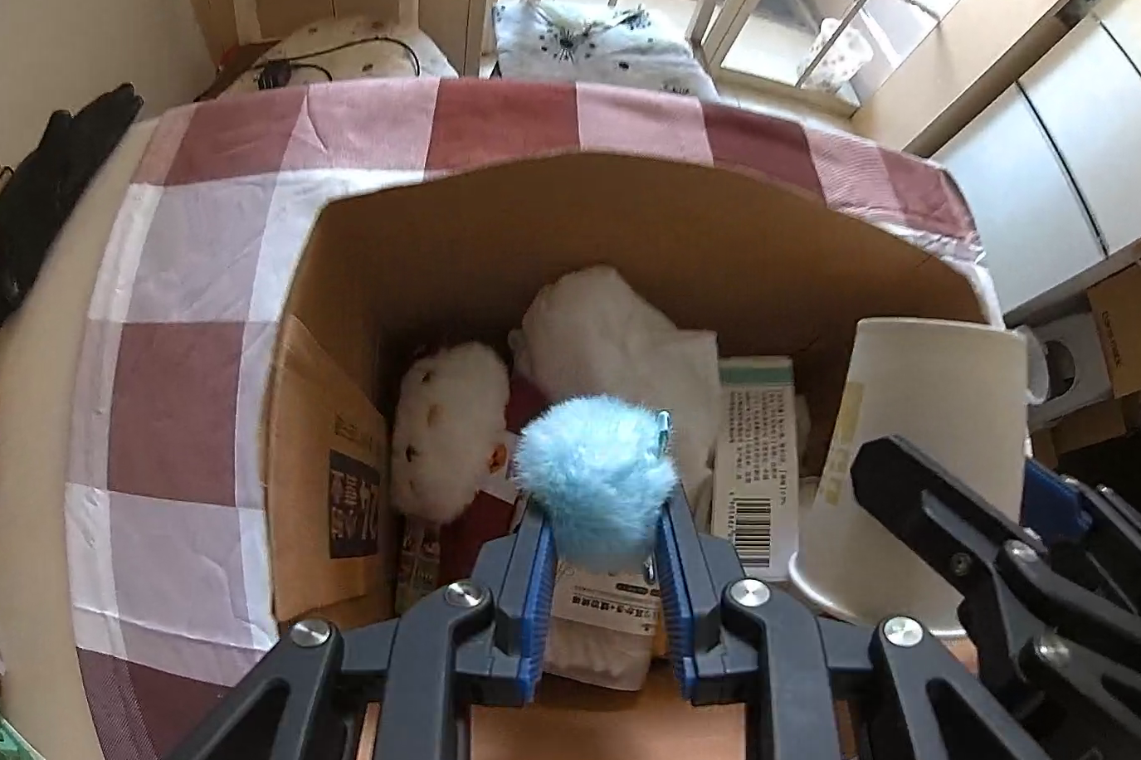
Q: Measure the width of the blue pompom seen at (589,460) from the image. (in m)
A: roughly 0.04 metres
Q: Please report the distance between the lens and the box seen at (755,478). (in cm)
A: roughly 17 centimetres
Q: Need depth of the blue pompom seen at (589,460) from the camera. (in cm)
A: roughly 11 centimetres
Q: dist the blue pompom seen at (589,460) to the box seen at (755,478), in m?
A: roughly 0.08 metres
